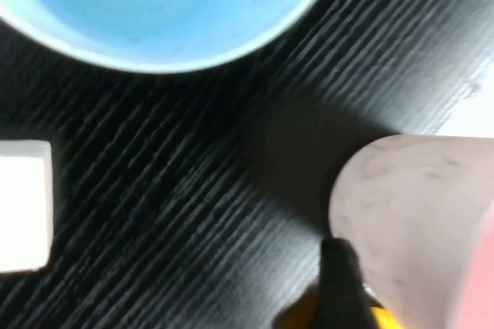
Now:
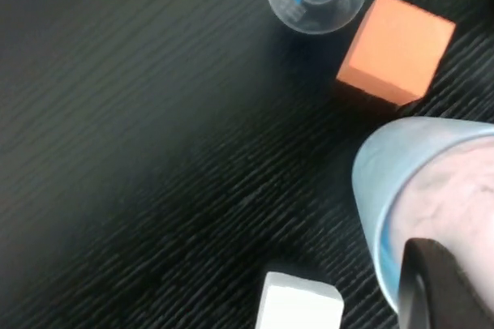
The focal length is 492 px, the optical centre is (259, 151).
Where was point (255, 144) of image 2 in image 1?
out of view
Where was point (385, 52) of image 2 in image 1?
out of view
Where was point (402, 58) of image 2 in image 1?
out of view
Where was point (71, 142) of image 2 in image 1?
out of view
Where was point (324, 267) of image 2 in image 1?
[47, 118]
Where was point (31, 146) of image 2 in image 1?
out of view
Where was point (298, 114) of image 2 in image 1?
out of view
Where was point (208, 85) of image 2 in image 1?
out of view
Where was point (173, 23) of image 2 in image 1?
out of view
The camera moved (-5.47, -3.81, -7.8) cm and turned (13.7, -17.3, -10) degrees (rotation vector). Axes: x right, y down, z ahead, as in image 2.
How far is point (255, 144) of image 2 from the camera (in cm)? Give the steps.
Same point in image 1: out of view, so can't triangulate
Estimated depth ≈ 27.2 cm
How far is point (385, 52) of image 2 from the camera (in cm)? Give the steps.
Same point in image 1: out of view, so can't triangulate
Estimated depth ≈ 24.7 cm
